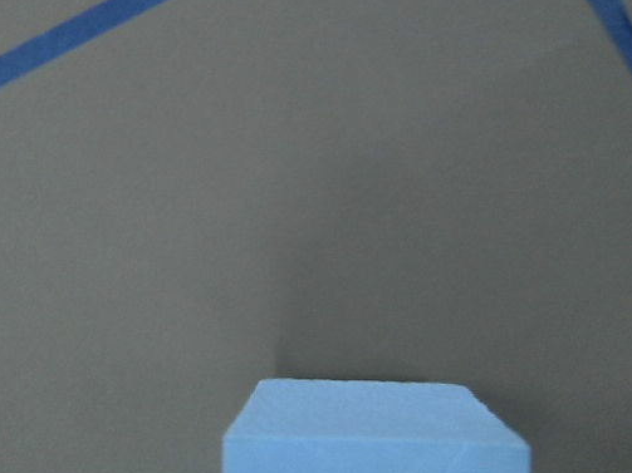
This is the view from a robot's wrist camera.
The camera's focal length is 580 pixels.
The vector from the surface at (x=378, y=166) to the surface at (x=383, y=64) has a length of 3.3 cm.
The vector from the surface at (x=339, y=116) to the surface at (x=294, y=228) has a length of 3.9 cm.
The vector from the surface at (x=579, y=92) to the surface at (x=628, y=434) has a length of 10.7 cm.
Along the camera's viewing axis, the surface at (x=339, y=116) is 18.6 cm out.
Along the camera's viewing axis, the surface at (x=383, y=64) is 18.7 cm out.
Measured from the camera, the surface at (x=294, y=228) is 18.4 cm away.
Along the camera's viewing axis, the surface at (x=579, y=92) is 18.4 cm out.
The surface at (x=628, y=434) lies at roughly 17.8 cm from the camera.
